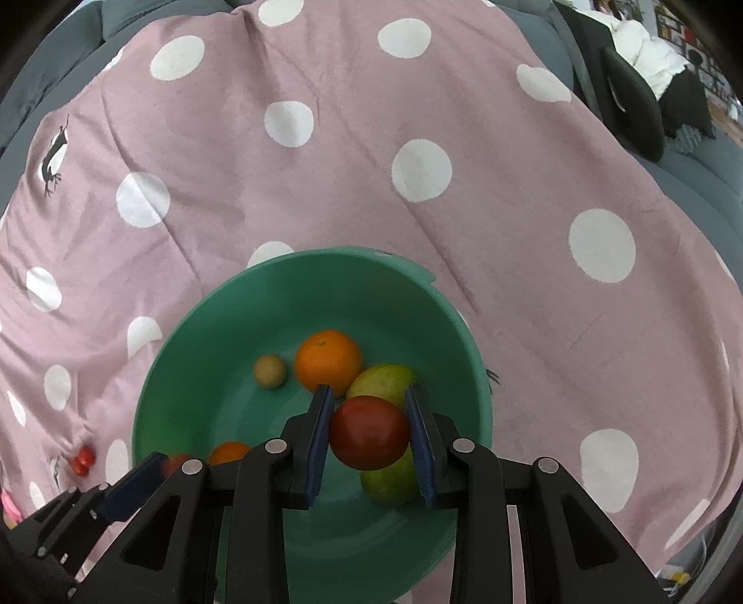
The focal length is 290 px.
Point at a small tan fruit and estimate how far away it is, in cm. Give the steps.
Location: (269, 370)
Edge pixels: (269, 354), (269, 389)
Size in the image = 389 - 354 = 35 px
Physical size ~ 2.6 cm
Depth = focal length * physical size / size in the image = 290 * 2.6 / 35 = 21.5 cm
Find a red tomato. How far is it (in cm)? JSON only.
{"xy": [370, 433], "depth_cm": 9.6}
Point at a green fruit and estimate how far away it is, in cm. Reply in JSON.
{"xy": [385, 382], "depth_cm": 16.0}
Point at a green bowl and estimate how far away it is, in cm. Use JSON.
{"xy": [349, 550], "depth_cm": 12.6}
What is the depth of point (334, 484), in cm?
16.2
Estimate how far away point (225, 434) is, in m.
0.185
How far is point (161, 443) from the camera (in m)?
0.138
